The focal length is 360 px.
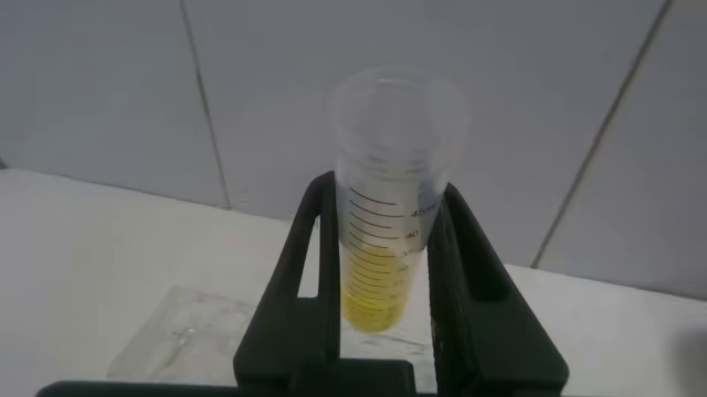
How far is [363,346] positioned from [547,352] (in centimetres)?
29.1

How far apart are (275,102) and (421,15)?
167 millimetres

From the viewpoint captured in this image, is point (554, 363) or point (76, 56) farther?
point (76, 56)

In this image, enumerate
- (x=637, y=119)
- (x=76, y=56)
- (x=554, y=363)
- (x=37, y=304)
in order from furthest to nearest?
(x=76, y=56)
(x=37, y=304)
(x=637, y=119)
(x=554, y=363)

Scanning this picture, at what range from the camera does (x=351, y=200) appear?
4.16 inches

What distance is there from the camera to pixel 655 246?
1.218 feet

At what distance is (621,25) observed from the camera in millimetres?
269

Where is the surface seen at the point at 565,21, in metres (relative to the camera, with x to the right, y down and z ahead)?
(0.167, -0.141, 0.277)

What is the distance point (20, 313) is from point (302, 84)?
1.201 ft

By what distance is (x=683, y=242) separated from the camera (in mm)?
362

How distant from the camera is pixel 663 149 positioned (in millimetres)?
314

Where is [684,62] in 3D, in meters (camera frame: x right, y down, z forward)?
(0.257, -0.108, 0.273)

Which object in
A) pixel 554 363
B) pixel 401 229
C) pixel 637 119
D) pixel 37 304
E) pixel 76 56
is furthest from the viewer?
pixel 76 56

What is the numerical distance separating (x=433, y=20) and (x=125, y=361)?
0.404m

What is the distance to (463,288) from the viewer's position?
3.19 inches

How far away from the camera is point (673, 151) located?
12.31 inches

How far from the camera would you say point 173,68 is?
38.2 centimetres

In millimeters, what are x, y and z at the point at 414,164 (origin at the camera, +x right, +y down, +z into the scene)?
(17, -10, 94)

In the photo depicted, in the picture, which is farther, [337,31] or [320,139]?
[320,139]

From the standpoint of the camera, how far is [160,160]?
46.5 cm

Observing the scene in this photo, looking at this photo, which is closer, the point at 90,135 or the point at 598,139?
the point at 598,139

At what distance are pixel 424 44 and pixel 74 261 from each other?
0.449 meters

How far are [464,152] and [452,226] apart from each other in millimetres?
281
